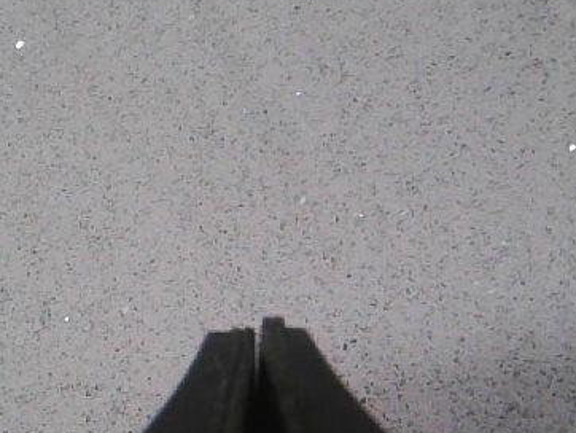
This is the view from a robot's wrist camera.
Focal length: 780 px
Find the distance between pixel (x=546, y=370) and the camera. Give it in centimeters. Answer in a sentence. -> From where the picture was taken, pixel (x=546, y=370) is about 36.4 cm away.
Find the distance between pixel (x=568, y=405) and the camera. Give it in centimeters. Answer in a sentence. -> From where the picture was taken, pixel (x=568, y=405) is about 35.5 cm away.
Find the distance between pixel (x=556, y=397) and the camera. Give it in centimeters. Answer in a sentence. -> From where the picture was taken, pixel (x=556, y=397) is about 35.8 cm away.
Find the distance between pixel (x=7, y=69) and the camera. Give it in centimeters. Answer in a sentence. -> From where the picture was taken, pixel (x=7, y=69) is about 56.6 cm away.
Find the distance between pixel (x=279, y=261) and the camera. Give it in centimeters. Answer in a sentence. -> From where the picture was taken, pixel (x=279, y=261) is about 43.0 cm away.
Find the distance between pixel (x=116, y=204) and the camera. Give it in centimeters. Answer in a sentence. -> From where the picture was taken, pixel (x=116, y=204) is about 48.2 cm away.
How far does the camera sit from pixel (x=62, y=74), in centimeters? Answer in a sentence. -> Pixel (x=62, y=74) is at a depth of 54.5 cm.
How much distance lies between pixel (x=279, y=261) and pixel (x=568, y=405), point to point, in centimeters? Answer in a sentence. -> The 3D distance between pixel (x=279, y=261) and pixel (x=568, y=405) comes to 16.0 cm.
